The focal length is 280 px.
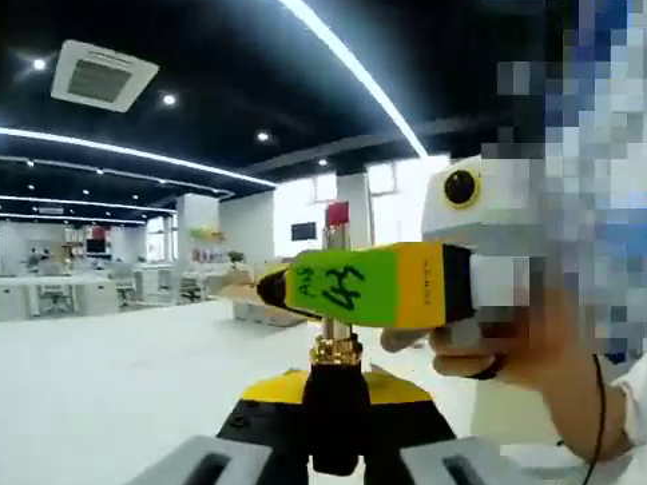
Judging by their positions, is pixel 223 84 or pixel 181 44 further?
pixel 223 84

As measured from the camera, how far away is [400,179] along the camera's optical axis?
481.7 centimetres

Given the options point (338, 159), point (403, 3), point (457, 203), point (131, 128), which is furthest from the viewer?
point (338, 159)

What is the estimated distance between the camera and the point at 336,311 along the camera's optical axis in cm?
8.0

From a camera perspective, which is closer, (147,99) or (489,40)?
(489,40)

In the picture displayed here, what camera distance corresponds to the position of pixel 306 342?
66.8 centimetres

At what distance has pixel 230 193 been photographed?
6.47 metres

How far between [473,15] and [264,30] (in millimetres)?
1929

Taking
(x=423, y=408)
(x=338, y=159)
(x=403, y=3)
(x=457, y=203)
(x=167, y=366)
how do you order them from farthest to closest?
1. (x=338, y=159)
2. (x=403, y=3)
3. (x=167, y=366)
4. (x=457, y=203)
5. (x=423, y=408)

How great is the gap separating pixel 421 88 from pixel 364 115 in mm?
991

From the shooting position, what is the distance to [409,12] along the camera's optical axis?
1.77 metres

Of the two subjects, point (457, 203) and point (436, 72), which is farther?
point (436, 72)

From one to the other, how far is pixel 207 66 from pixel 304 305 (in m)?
3.18

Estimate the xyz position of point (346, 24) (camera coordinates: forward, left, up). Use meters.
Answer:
(1.975, -0.187, 1.953)

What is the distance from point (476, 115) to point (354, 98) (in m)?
1.87

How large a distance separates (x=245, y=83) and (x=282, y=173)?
3.02m

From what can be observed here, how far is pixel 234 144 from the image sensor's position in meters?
4.36

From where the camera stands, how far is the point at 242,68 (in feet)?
8.25

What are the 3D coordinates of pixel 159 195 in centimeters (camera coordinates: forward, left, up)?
(594.4, 397.0, 110.5)

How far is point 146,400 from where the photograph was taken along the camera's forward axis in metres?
0.33

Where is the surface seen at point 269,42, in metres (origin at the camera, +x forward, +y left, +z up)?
(2.161, 0.539, 1.901)

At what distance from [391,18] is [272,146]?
3.13m

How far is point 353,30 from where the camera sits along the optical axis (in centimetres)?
205.2
